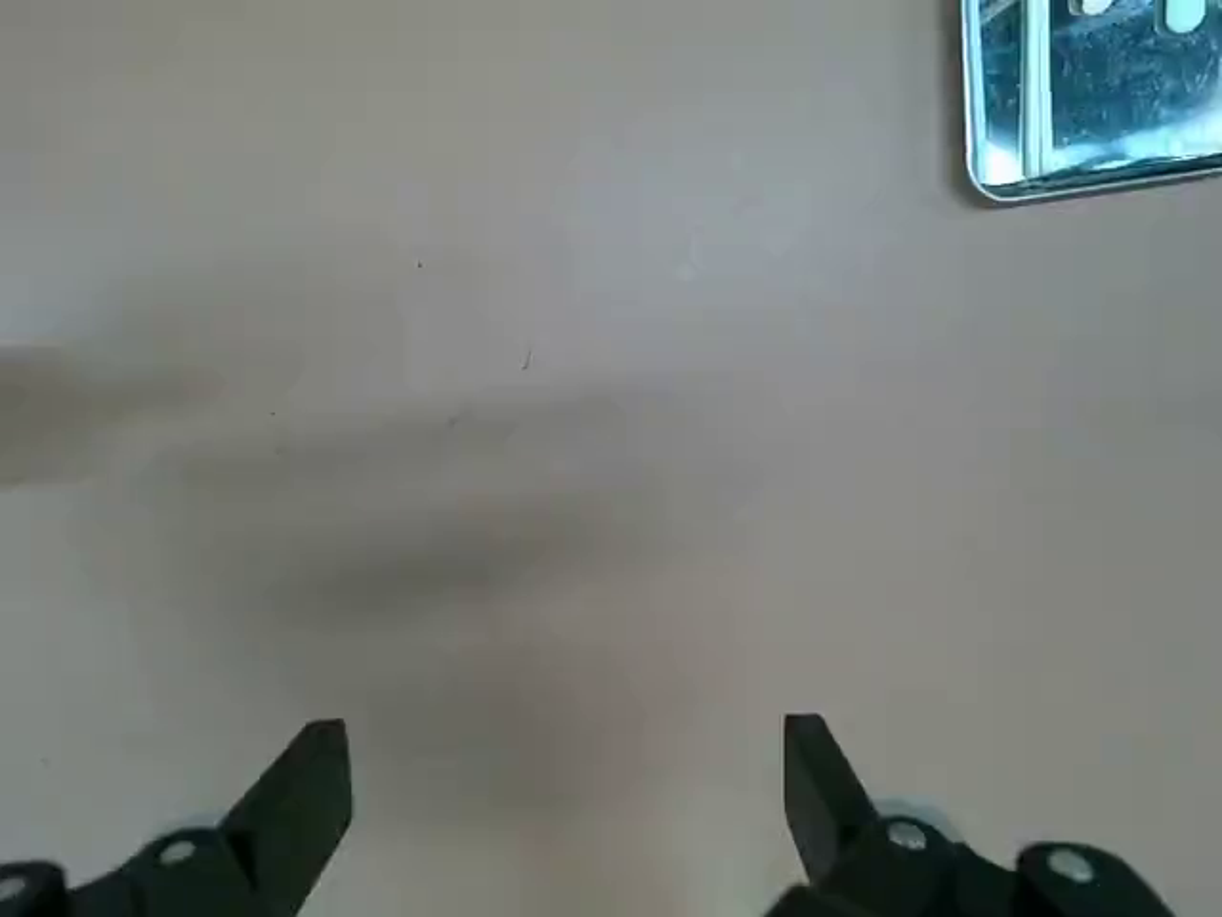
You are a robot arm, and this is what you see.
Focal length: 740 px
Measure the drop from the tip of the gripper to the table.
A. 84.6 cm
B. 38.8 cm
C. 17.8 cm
B. 38.8 cm
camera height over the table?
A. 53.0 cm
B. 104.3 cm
A. 53.0 cm
